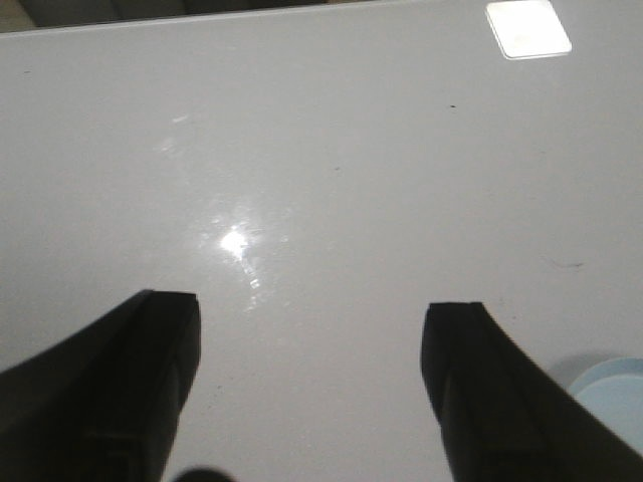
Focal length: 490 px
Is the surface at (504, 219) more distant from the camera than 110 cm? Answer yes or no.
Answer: No
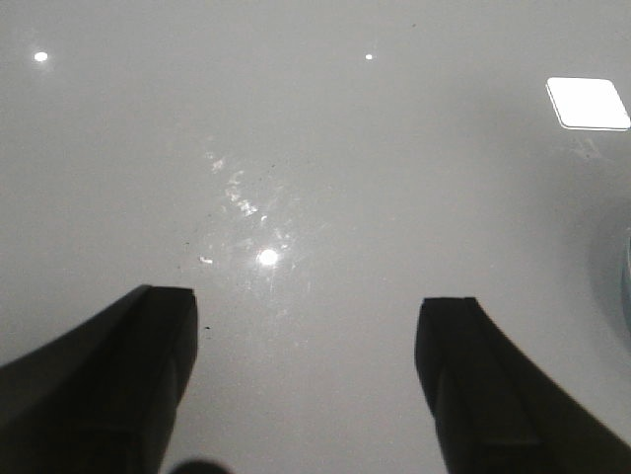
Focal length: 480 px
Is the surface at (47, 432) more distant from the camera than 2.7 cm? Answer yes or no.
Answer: Yes
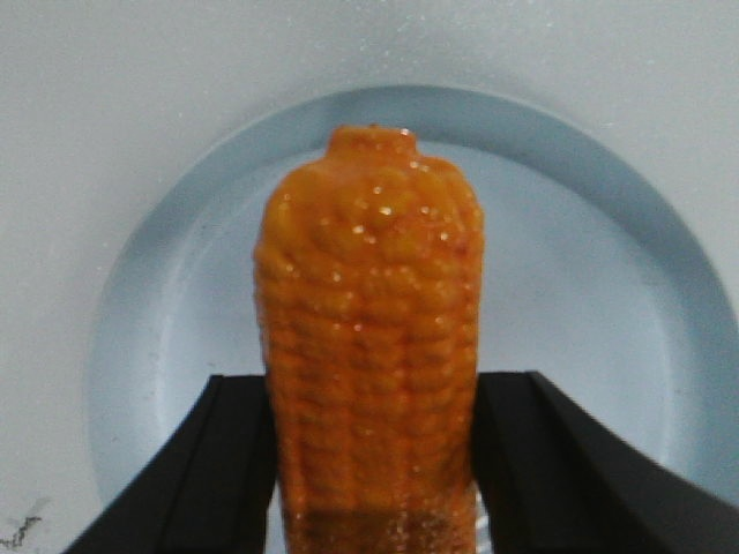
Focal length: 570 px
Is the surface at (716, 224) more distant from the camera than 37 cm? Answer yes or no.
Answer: No
